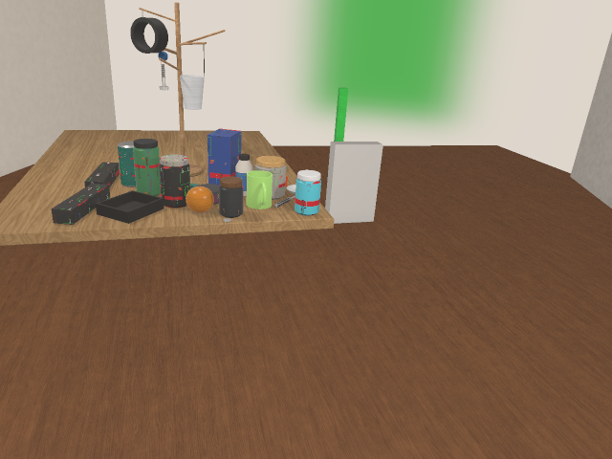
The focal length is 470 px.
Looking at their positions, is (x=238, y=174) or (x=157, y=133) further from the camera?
(x=157, y=133)

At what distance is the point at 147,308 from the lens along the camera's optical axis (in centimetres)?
247.0

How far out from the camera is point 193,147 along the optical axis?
1.857m

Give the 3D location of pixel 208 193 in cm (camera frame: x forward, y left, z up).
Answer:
(121.0, 24.8, 9.1)

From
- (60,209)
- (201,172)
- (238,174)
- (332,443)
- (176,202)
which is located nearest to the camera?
(60,209)

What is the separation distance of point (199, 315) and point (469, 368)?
1.344 m

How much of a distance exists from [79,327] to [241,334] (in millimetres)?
776

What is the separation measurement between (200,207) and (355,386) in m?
1.197

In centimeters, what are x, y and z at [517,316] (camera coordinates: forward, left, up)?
(261.4, -116.7, -48.2)

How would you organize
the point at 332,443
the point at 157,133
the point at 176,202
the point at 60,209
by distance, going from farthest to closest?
the point at 157,133
the point at 332,443
the point at 176,202
the point at 60,209

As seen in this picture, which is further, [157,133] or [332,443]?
[157,133]

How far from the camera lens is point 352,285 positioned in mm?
2825

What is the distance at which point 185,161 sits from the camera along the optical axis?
1.220 m

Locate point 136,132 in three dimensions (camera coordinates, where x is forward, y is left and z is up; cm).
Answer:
(204.1, 73.0, 41.8)

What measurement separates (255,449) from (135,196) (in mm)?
1009

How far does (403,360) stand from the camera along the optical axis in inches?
86.92

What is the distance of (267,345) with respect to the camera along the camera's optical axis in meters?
2.244

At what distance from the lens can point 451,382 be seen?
208.8 cm

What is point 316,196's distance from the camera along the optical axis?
124.0cm

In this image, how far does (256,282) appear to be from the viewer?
9.143ft

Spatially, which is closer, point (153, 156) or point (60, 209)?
point (60, 209)

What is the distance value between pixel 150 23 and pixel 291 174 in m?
0.615

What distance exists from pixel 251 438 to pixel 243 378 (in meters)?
0.326
